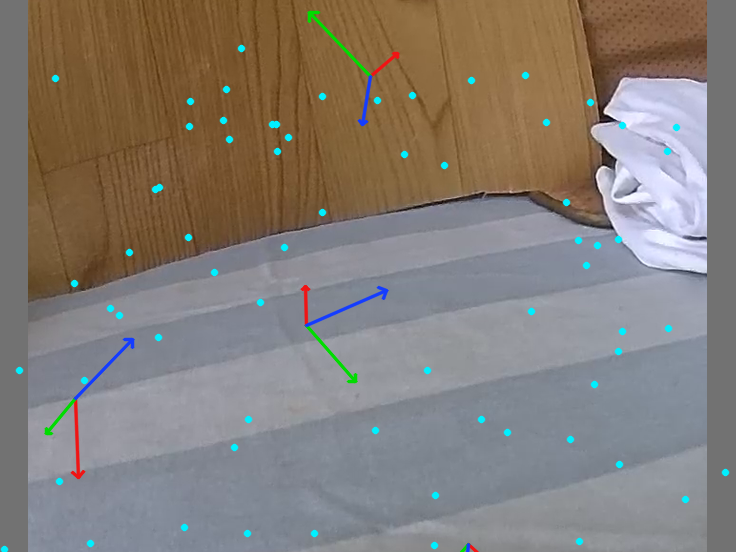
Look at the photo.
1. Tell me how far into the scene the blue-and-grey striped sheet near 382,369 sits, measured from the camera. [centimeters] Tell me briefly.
Roughly 28.2 centimetres from the viewpoint.
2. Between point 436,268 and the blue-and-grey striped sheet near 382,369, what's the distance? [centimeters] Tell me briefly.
Straight line: 10.0 centimetres.
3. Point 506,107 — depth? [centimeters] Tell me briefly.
Somewhere near 47.3 centimetres.
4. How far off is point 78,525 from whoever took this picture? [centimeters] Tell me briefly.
Maybe 21.6 centimetres.
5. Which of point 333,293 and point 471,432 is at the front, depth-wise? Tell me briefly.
Point 471,432 is closer to the camera.
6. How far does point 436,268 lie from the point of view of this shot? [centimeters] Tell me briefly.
Its depth is about 36.8 centimetres.
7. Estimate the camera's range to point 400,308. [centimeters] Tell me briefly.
Around 32.9 centimetres.
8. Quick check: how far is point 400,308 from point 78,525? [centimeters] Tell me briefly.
I'd say 17.3 centimetres.
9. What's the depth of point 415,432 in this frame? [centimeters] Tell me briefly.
Roughly 24.0 centimetres.
